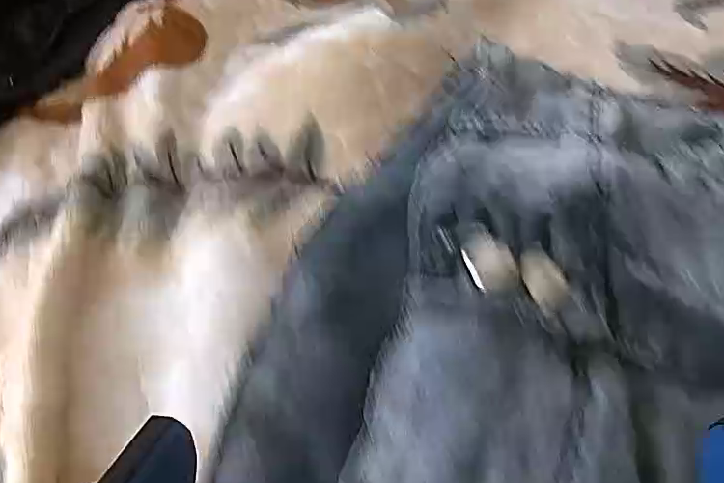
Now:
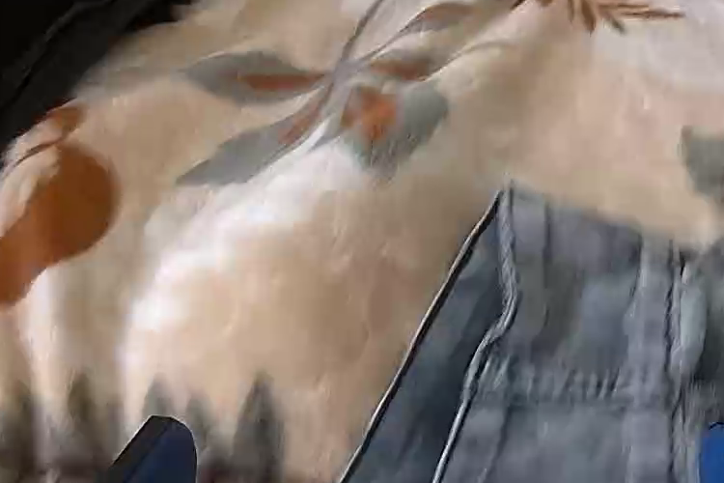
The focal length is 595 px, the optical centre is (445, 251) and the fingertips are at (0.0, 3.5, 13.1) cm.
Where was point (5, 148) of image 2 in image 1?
[116, 10]
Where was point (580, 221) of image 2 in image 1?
[534, 63]
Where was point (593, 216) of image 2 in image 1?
[543, 64]
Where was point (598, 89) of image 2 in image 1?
[554, 15]
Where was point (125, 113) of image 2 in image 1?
out of view
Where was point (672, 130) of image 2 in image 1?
[608, 39]
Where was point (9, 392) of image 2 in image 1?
[103, 142]
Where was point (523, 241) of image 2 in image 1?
[495, 63]
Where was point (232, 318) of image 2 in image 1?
[295, 83]
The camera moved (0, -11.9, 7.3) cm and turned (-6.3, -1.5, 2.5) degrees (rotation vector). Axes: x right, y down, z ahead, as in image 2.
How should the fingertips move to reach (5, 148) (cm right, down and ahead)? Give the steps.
In image 1: (116, 10)
Lens distortion: too large to triangulate
Depth by eye ≈ 21.0 cm
Right of the camera ≈ -19.7 cm
Down from the camera ≈ -4.6 cm
From the fingertips = (right, down, depth) - fingertips = (-19.7, -4.6, 21.0) - (0.0, 3.5, 13.1) = (-19.7, -8.1, 7.9) cm
Would the fingertips close on that exact spot? no
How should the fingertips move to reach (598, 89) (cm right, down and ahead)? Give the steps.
In image 1: (554, 15)
Lens distortion: too large to triangulate
Depth by eye ≈ 27.0 cm
Right of the camera ≈ 7.3 cm
Down from the camera ≈ -7.7 cm
From the fingertips = (right, down, depth) - fingertips = (7.3, -7.7, 27.0) - (0.0, 3.5, 13.1) = (7.3, -11.2, 13.9) cm
Would the fingertips close on that exact spot? no
